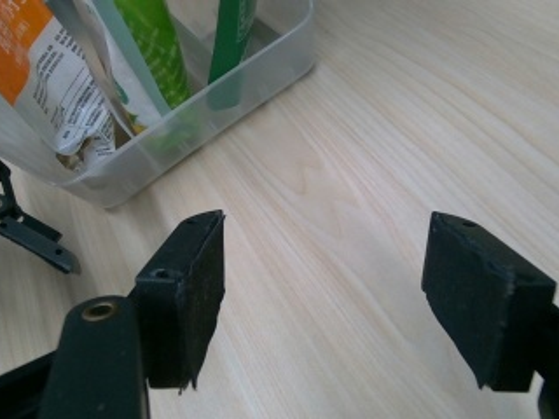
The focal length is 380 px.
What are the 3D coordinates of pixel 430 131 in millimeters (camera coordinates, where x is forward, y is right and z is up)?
(257, 104, 53)

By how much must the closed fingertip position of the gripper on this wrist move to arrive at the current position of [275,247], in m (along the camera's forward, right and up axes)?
(0.135, -0.014, -0.018)

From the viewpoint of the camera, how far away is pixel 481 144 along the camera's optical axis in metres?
0.243

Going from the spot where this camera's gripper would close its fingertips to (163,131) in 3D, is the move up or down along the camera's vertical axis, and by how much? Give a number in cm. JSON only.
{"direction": "up", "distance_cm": 6.0}

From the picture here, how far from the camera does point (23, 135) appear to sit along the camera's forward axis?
0.276m

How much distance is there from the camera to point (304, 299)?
0.740 ft

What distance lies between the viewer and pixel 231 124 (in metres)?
0.309

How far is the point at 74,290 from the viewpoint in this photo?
0.898 feet

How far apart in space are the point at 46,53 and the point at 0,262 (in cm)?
16.9

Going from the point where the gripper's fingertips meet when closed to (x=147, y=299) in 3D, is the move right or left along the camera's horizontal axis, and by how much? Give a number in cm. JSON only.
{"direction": "left", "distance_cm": 3.5}

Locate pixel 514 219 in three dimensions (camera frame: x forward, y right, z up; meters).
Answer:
(0.214, 0.135, -0.006)

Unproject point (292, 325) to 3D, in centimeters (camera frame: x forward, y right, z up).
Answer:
(22.0, 0.8, -6.7)

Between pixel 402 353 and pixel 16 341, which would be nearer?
pixel 402 353

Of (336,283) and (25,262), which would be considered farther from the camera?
(25,262)

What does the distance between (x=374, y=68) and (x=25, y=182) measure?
319 millimetres

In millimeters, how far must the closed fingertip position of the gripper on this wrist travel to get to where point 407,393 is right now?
126

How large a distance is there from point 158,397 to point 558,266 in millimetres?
233

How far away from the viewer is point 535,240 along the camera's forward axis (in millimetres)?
206

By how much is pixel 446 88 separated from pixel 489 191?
3.52 inches

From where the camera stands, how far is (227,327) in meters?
0.230

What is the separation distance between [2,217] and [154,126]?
4.09 inches

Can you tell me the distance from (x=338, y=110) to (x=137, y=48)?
0.145 m

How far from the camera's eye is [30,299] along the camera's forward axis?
280 millimetres

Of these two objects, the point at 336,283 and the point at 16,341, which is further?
the point at 16,341

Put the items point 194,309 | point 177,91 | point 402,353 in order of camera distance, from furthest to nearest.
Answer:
point 177,91 → point 402,353 → point 194,309

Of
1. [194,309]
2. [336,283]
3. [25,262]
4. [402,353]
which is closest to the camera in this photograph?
[194,309]

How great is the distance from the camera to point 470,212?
22.3cm
